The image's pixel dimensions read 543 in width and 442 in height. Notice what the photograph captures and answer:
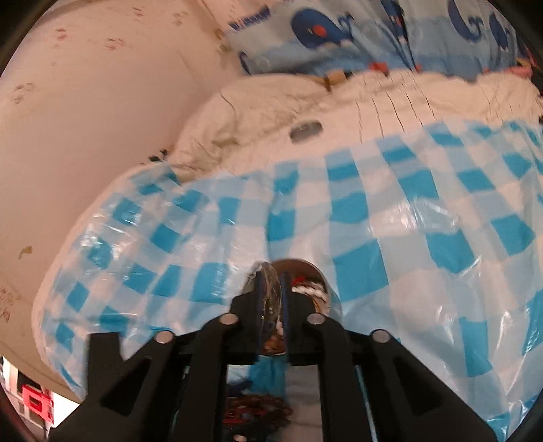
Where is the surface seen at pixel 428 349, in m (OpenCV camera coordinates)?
(0.123, 0.096, 0.110)

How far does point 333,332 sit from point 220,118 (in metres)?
0.774

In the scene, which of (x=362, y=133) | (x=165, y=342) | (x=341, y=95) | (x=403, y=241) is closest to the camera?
(x=165, y=342)

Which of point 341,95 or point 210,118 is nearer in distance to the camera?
point 341,95

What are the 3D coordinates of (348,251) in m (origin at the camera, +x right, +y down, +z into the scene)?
(0.084, 0.026, 0.221)

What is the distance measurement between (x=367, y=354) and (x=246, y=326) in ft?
0.160

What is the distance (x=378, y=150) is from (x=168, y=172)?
50.5 cm

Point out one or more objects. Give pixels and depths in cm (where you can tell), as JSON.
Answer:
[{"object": "blue whale-print fabric", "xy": [339, 34]}, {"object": "tin", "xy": [316, 272], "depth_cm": 18.7}, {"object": "pale wall", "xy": [85, 119]}, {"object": "thin clear bangle", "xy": [270, 292]}]

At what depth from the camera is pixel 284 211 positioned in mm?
331

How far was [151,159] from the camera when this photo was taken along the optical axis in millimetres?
716

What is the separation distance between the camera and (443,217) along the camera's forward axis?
0.183 m

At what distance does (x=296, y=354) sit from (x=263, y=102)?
2.862ft

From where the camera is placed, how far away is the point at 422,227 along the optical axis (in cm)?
18.8

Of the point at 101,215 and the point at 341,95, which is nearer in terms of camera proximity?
the point at 101,215

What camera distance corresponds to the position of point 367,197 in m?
0.275

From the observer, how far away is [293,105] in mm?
700

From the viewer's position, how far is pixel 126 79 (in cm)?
57.7

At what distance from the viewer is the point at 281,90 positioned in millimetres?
761
